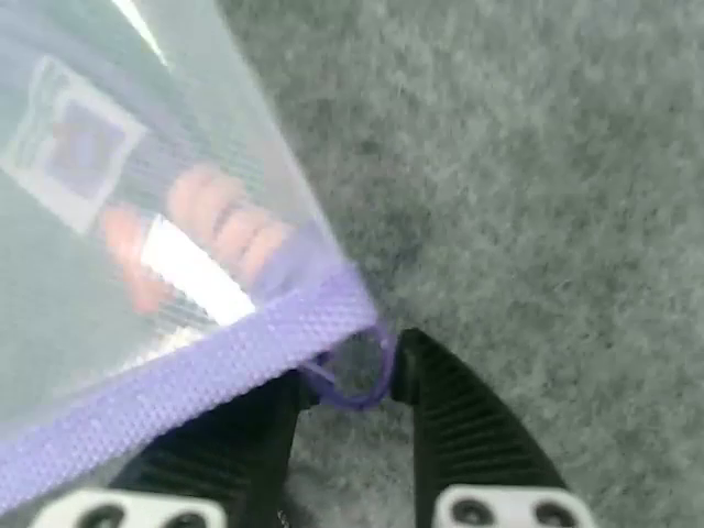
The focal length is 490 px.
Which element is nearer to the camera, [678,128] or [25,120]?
[25,120]

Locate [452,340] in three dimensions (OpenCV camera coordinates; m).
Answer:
(0.024, 0.021, 0.135)

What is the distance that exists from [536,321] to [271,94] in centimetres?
9.4

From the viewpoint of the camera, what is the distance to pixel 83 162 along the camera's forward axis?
114mm

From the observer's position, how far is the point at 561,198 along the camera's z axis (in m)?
0.14

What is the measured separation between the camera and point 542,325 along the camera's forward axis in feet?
0.45

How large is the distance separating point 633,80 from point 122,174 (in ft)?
0.45

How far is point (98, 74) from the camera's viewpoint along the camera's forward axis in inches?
4.60

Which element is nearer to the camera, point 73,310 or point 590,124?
point 73,310

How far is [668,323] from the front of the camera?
143mm

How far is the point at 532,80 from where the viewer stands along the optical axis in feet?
0.45

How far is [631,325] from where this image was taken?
14.2cm

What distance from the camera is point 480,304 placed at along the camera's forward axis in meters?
0.14

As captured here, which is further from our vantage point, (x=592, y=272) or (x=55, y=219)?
(x=592, y=272)

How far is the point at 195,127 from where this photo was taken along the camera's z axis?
0.12m

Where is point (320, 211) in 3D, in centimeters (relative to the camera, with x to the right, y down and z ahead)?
(-1.1, -1.4, 12.9)

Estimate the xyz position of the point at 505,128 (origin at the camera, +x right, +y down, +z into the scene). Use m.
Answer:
(0.039, -0.037, 0.135)

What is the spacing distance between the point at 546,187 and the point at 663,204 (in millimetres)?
36

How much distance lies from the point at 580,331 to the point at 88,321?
127 mm

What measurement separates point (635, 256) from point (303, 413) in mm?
102

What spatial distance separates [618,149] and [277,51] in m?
0.10
